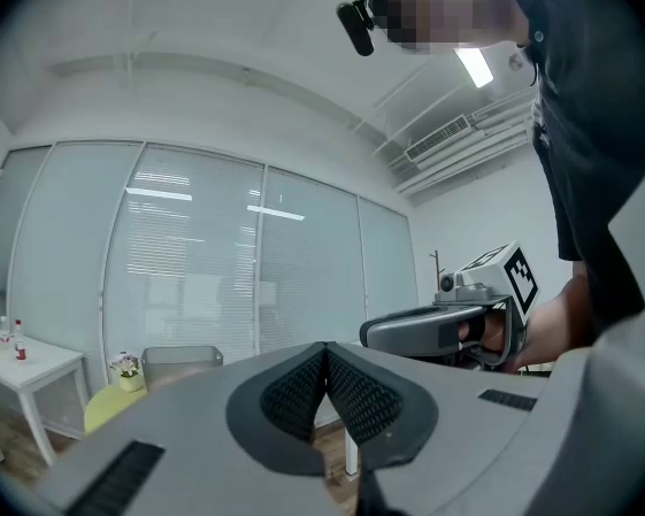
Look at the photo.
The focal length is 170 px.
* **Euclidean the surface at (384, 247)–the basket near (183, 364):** 207.1 centimetres
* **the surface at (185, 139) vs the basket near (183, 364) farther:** The surface at (185, 139)
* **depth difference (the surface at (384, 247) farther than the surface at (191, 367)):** 147.1 centimetres
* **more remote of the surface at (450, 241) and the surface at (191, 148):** The surface at (450, 241)
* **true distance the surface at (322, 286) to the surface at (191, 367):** 110.1 centimetres
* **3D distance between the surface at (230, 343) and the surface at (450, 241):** 267.2 centimetres
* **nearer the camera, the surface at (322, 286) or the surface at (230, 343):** The surface at (230, 343)
